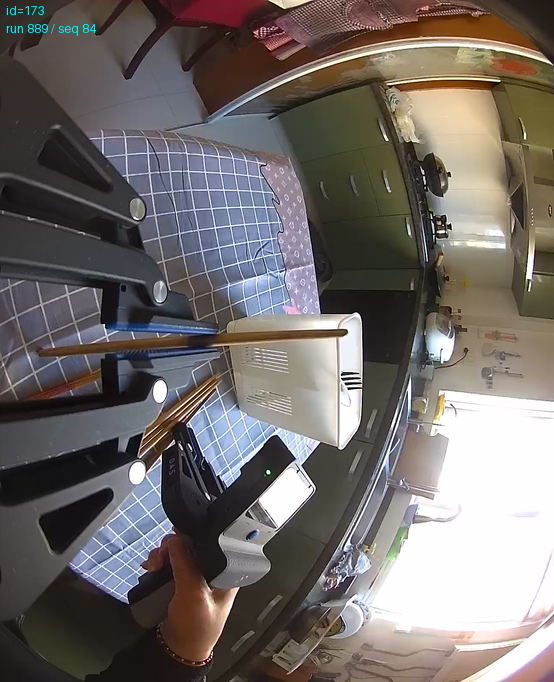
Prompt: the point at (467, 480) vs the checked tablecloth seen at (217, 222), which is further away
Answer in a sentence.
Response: That's the point at (467, 480).

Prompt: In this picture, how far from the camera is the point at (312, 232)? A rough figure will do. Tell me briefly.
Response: Somewhere near 1.78 m.

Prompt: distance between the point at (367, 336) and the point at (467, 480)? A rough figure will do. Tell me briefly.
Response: Around 1.05 m, point to point.

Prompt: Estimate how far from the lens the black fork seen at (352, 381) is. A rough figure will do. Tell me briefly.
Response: Close to 0.30 m.

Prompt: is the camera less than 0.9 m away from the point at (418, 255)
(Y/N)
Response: N

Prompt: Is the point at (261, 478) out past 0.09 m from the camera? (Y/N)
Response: Y

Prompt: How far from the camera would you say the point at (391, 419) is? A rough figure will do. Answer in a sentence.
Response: I'd say 0.89 m.

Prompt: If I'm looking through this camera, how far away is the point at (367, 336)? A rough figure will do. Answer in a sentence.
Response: The camera is 1.30 m from the point at (367, 336).

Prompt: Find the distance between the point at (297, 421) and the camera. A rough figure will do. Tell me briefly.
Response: Around 0.29 m.

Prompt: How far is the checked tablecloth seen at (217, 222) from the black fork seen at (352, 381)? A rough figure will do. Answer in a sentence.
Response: That's roughly 0.26 m.

